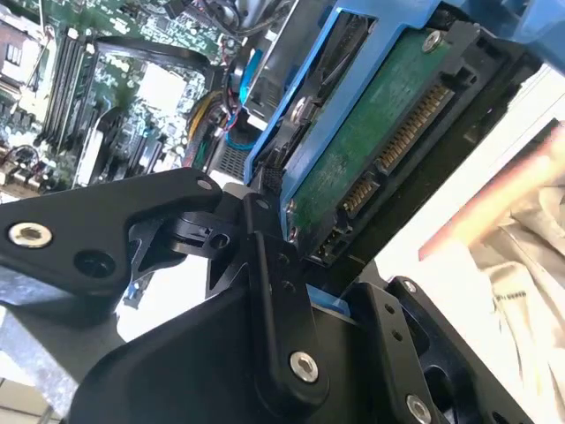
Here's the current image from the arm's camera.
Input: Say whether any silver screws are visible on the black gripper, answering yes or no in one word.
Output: Yes
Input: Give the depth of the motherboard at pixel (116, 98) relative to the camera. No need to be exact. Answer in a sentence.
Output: Relative to the camera, the motherboard at pixel (116, 98) sits at a depth of 414 millimeters.
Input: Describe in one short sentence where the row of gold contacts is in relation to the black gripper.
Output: The row of gold contacts is next to the black gripper, just beyond its fingers.
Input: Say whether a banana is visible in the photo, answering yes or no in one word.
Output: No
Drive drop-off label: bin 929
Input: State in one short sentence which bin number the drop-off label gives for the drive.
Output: The drop-off label gives bin 929 for the drive.
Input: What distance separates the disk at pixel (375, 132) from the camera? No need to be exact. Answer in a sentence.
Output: By my estimate, the disk at pixel (375, 132) is 97 millimeters from the camera.
